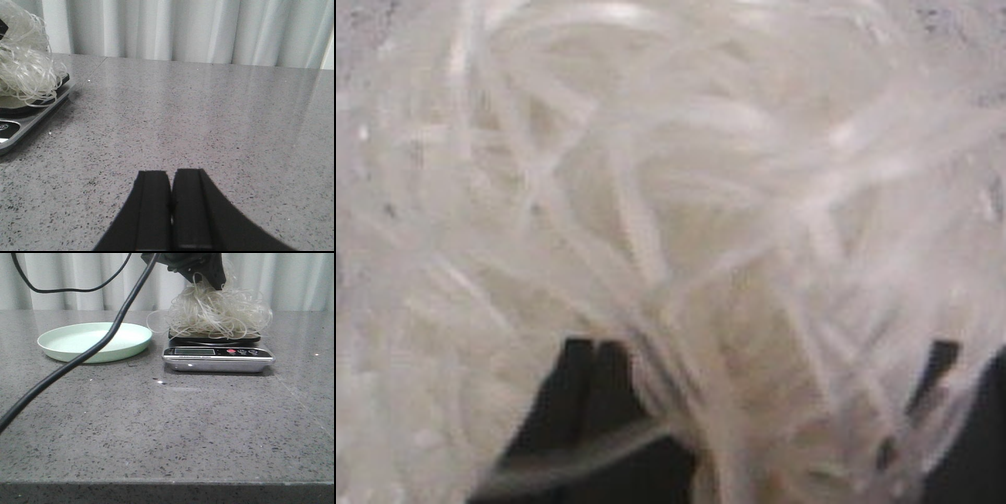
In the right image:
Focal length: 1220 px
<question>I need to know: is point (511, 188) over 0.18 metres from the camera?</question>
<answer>no</answer>
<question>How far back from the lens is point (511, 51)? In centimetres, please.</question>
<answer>12.5 centimetres</answer>
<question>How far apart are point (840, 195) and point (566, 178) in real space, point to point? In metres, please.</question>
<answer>0.027 metres</answer>
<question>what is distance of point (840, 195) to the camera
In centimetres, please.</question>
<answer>10.5 centimetres</answer>
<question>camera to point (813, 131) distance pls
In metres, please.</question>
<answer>0.111 metres</answer>
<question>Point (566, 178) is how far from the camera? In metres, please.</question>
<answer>0.117 metres</answer>
